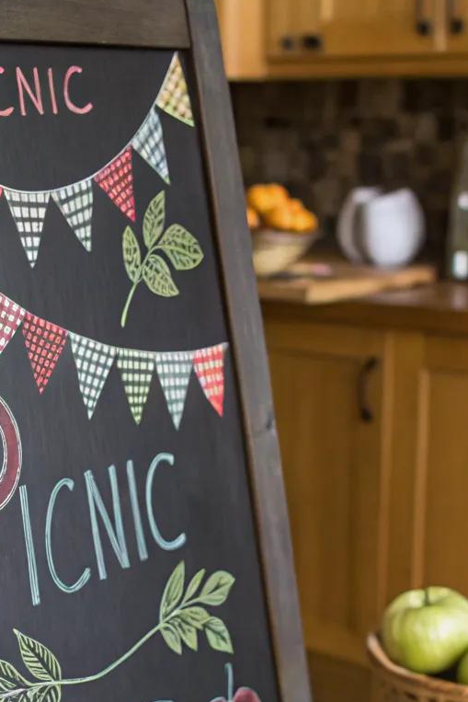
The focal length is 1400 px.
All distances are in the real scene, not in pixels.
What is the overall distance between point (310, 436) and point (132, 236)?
2270 mm

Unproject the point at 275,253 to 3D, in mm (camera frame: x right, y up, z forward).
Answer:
(97, 227, 3324)

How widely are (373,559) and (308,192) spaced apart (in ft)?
3.97

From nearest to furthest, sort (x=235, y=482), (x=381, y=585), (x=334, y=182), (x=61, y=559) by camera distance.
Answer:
(x=61, y=559) < (x=235, y=482) < (x=381, y=585) < (x=334, y=182)

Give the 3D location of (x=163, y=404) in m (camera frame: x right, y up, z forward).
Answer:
(-0.05, -0.03, 0.90)

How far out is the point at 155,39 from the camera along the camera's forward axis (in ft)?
3.08

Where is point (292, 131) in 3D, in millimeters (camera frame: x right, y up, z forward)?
(160, 595, 3888)

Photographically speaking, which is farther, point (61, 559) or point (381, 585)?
point (381, 585)

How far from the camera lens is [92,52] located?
892mm

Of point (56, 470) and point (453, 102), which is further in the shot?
point (453, 102)

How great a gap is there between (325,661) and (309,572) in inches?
8.4

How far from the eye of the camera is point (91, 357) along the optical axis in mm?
848

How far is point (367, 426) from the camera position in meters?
3.02

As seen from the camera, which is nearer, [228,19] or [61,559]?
[61,559]

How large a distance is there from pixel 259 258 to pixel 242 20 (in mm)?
581

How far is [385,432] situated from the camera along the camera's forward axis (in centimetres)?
299

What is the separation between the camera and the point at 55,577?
80cm

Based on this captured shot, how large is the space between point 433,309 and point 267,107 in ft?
4.19

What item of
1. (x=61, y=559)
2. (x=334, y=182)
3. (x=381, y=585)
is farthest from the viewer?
(x=334, y=182)

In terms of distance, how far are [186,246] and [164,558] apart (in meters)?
0.21

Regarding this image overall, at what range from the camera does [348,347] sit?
3033 mm

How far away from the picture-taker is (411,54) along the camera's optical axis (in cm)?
318

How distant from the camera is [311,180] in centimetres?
386
